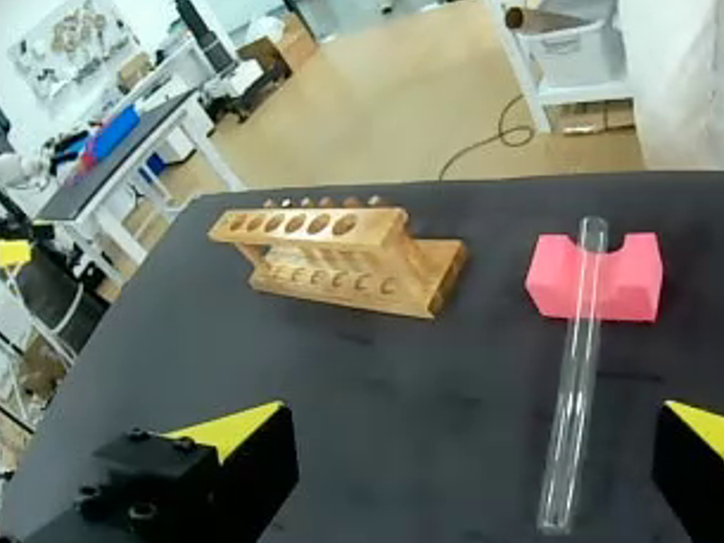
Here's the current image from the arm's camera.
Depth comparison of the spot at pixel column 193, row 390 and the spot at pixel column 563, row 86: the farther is the spot at pixel column 563, row 86.
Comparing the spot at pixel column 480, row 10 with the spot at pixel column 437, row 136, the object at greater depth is the spot at pixel column 480, row 10.
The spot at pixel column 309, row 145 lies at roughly 2.72 m from the camera.
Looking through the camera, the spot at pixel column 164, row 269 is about 0.72 m away.
